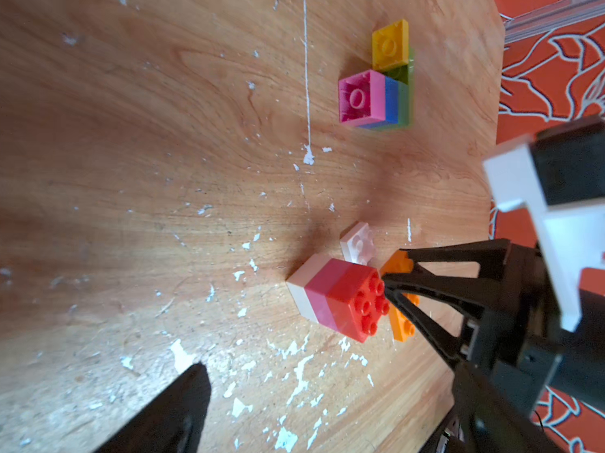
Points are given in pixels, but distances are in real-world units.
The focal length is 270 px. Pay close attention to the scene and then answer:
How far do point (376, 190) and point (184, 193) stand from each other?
176 millimetres

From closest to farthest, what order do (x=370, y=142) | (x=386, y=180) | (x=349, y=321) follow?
(x=349, y=321)
(x=370, y=142)
(x=386, y=180)

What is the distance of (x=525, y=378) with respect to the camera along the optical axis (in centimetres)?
13.1

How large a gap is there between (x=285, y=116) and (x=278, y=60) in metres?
0.03

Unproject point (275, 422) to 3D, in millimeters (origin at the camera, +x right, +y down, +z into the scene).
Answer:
(-17, 129, 197)

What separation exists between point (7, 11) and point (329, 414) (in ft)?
0.94

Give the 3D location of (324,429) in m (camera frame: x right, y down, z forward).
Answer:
(0.021, 0.161, 0.233)

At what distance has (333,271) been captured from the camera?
181 mm

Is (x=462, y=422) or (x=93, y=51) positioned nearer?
(x=462, y=422)

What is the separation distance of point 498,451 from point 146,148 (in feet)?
0.54

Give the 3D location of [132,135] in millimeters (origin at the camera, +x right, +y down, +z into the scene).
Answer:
(-75, -38, 130)

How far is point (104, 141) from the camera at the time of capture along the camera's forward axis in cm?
12.4

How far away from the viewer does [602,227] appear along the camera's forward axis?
11.6 centimetres

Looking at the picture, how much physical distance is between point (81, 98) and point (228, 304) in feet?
0.37

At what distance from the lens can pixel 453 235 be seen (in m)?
0.41

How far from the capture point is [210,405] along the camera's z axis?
164 millimetres

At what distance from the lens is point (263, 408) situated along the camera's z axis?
0.19 m

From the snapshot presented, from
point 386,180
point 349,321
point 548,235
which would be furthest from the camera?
point 386,180

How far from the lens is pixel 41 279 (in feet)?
0.38

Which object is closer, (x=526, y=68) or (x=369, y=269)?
(x=369, y=269)

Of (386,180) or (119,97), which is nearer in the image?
(119,97)

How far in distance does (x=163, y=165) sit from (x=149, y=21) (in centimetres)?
6.0

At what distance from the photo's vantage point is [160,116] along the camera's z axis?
0.14 metres
